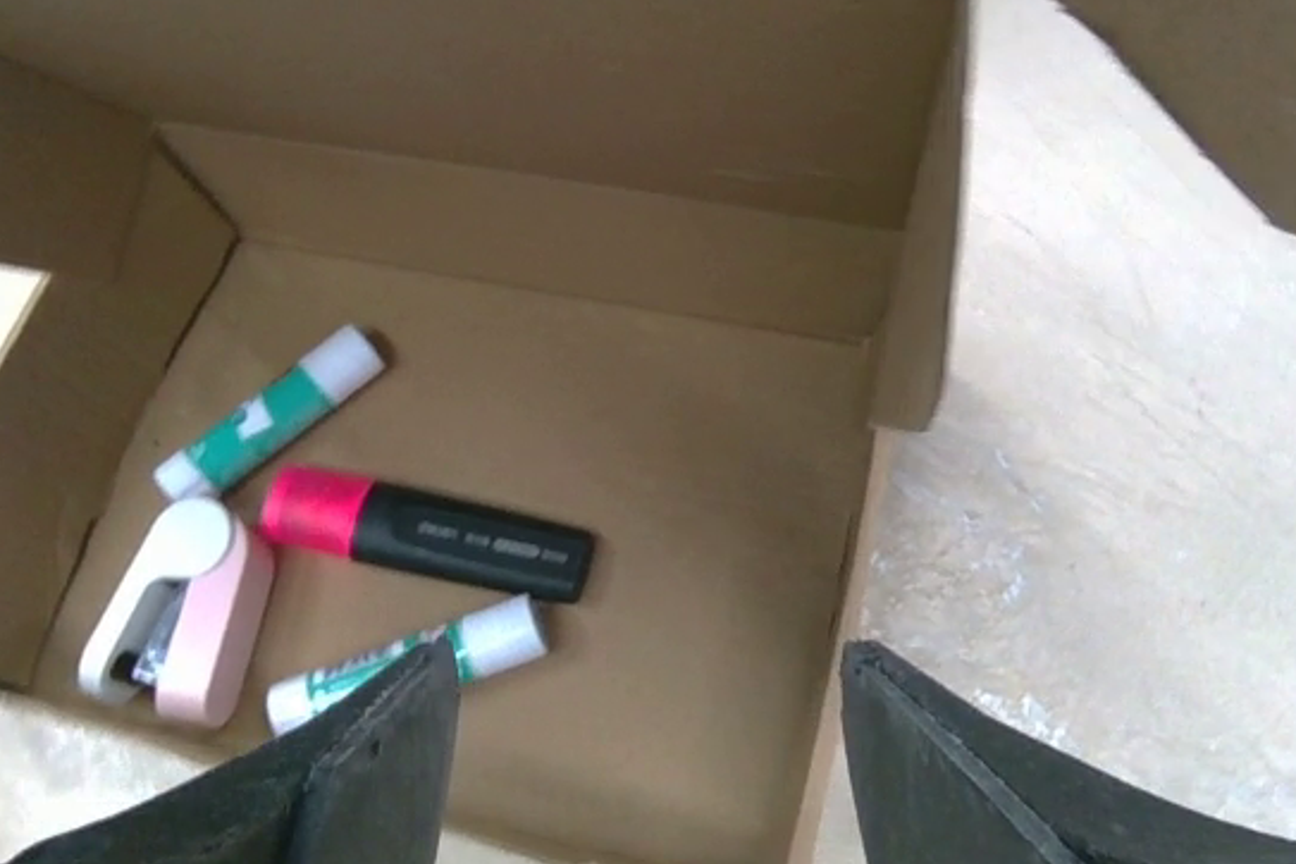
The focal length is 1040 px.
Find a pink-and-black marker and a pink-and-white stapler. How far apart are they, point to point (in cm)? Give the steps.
Pink-and-black marker: pixel (366, 521), depth ≈ 32.3 cm
Pink-and-white stapler: pixel (177, 631), depth ≈ 30.9 cm
Offset across the image ≈ 6.2 cm
Depth offset = 32.3 − 30.9 = 1.4 cm
Straight-line distance = √(offset across the image² + depth offset²) = √(6.2² + 1.4²) = 6.4 cm
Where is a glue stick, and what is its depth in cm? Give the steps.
Position in the image: (204, 468)
Edges: (168, 496), (370, 344)
Size in the image = √((370 − 168)² + (496 − 344)²) = 253 px
Real size ≈ 8.2 cm
Depth = focal length × real size ÷ size in the image = 1040 × 8.2 ÷ 253 = 33.7 cm
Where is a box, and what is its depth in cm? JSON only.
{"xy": [535, 115], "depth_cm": 24.1}
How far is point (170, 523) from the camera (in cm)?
32.1
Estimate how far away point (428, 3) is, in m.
0.182
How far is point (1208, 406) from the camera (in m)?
0.336
